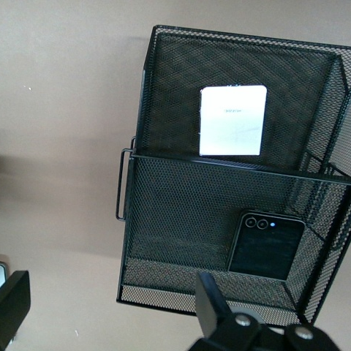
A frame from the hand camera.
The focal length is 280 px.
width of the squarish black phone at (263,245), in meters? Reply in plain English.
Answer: The squarish black phone at (263,245) measures 0.070 m across.
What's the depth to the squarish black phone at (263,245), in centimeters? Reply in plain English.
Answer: The squarish black phone at (263,245) is at a depth of 33.3 cm.
